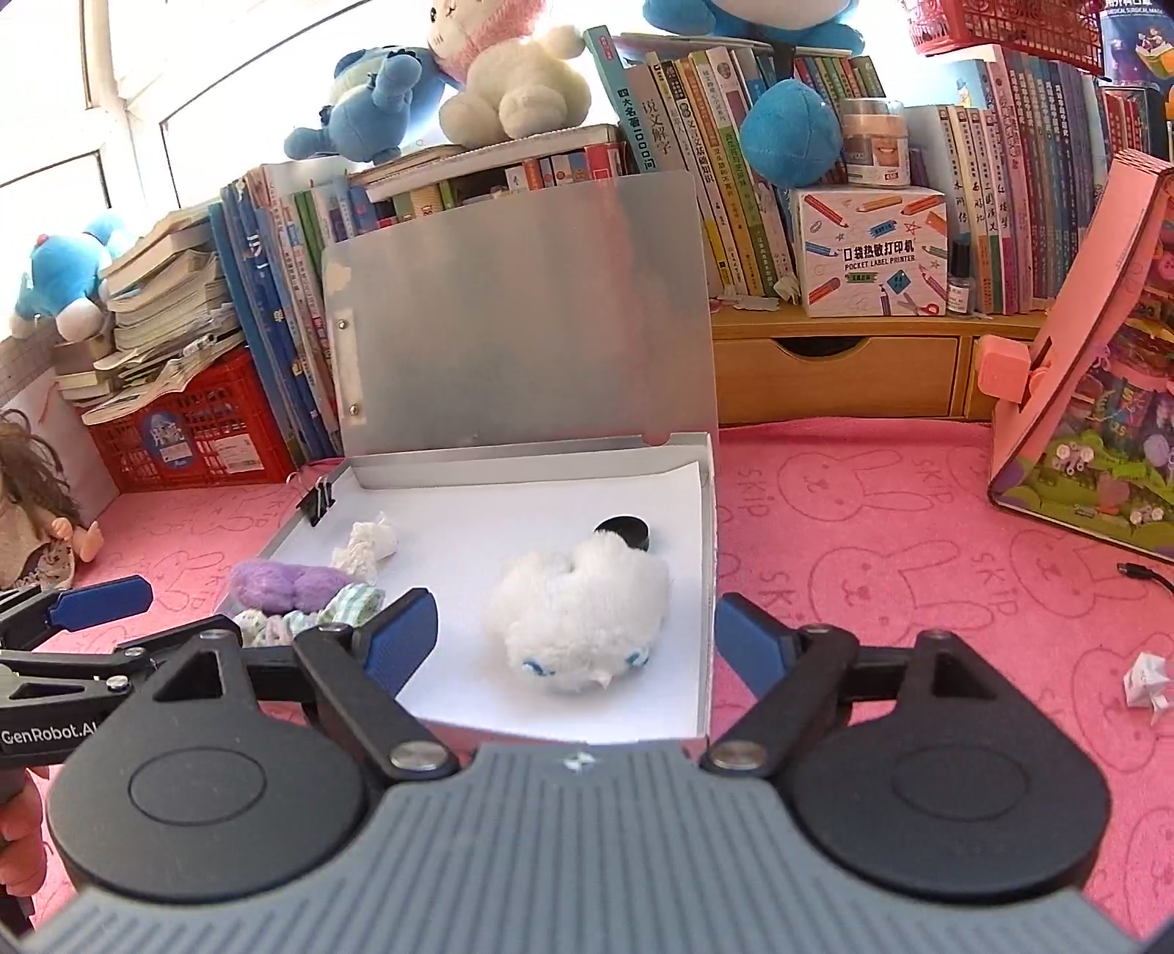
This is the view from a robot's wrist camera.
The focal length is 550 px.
Query: Suppose I mirror this picture across its horizontal axis. Would the white carton at pixel <869, 249> then appear on the right or left?
Result: right
Query: Splitting the photo down the middle, which half would be wrong to throw away if the white carton at pixel <869, 249> is needed, left or right?
Result: right
